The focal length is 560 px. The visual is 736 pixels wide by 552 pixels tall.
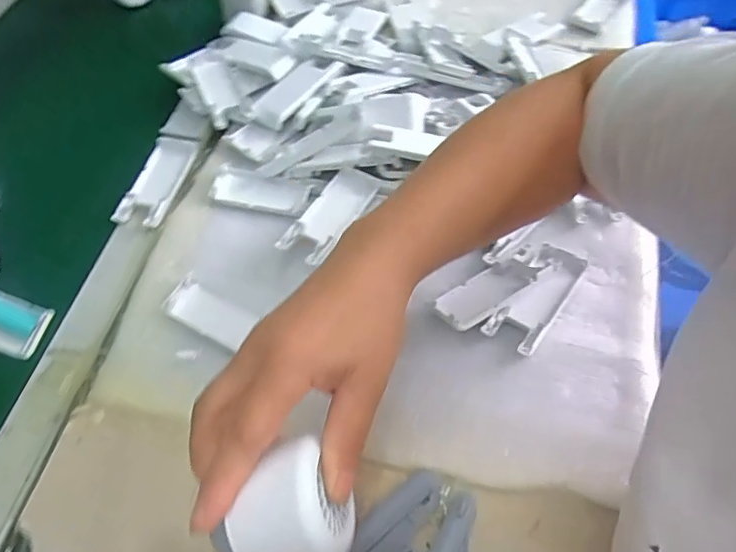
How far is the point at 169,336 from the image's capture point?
0.407 metres

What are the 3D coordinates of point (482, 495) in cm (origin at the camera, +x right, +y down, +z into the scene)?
(7.3, 14.2, 36.8)

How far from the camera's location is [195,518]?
0.238 m

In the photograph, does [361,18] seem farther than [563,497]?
Yes

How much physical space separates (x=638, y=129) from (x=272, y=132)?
0.336 meters

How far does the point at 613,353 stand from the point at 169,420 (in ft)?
1.060

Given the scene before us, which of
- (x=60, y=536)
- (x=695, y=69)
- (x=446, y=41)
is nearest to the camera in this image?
(x=695, y=69)

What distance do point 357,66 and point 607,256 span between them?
29.6 cm

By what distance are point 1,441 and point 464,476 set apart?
1.038ft

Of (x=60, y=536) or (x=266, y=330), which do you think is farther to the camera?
(x=60, y=536)

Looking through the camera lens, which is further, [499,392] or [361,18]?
[361,18]

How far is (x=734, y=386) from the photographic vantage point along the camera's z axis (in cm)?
24.2

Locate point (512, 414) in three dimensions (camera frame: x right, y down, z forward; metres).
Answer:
(0.100, 0.097, 0.401)

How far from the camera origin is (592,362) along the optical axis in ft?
1.387

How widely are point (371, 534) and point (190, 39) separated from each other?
0.652 meters

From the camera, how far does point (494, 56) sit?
597mm

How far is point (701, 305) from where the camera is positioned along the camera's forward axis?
26.3cm

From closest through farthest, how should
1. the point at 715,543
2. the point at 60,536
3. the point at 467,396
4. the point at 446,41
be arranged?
1. the point at 715,543
2. the point at 60,536
3. the point at 467,396
4. the point at 446,41

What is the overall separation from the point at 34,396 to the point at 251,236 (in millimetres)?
205

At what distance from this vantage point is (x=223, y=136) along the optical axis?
0.521m

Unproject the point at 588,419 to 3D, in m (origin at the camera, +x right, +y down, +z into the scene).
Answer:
(0.153, 0.100, 0.402)

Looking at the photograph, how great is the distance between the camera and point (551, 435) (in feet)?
1.295

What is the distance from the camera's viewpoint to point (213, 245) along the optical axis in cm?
46.3
